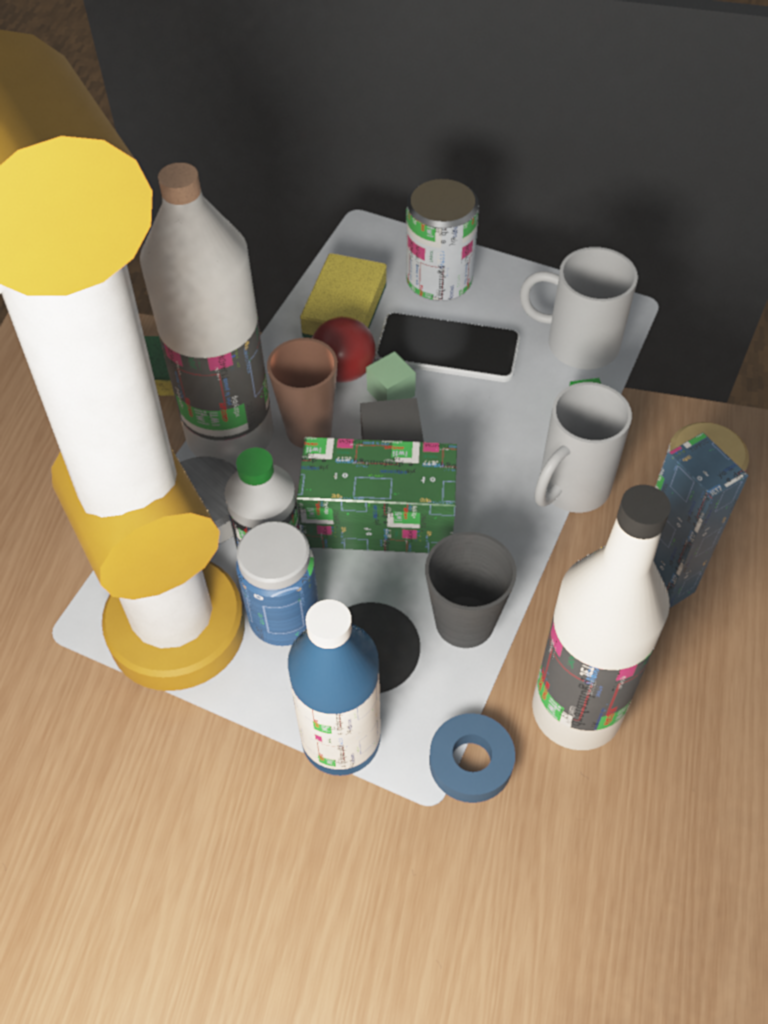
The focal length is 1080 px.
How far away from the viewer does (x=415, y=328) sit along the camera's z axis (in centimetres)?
114.6

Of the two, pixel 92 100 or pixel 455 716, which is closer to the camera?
pixel 92 100

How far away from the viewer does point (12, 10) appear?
104.16 inches

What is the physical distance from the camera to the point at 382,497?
93.5cm

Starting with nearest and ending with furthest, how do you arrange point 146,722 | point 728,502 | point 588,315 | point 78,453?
point 78,453 < point 728,502 < point 146,722 < point 588,315

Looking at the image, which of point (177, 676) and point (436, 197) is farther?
point (436, 197)

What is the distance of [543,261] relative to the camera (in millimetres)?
1424

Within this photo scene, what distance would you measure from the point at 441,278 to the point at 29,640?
55.5 cm

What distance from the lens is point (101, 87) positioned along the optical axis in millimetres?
2466

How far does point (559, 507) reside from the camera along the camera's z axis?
1.023m

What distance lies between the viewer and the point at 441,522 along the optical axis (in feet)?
3.124

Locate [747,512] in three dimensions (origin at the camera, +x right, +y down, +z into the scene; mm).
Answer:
(344, 0, 1022)

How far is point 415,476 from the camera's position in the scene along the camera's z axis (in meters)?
0.947

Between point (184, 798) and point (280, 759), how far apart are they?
3.24 inches

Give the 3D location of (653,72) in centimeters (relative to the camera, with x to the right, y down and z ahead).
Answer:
(29.3, -47.8, 117.5)

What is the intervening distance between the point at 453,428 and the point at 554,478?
132mm

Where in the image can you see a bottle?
[206,320]

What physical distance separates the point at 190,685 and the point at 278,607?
0.109 m
